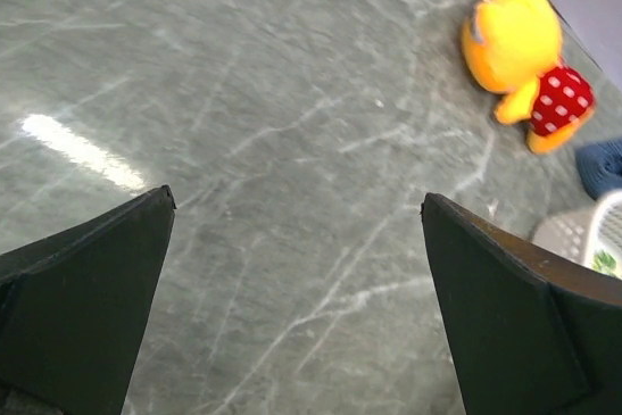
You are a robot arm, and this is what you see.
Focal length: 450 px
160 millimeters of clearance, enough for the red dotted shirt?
yes
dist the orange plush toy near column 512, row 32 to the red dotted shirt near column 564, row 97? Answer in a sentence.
I get 98 millimeters.
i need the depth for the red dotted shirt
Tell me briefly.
Close to 460 millimeters.
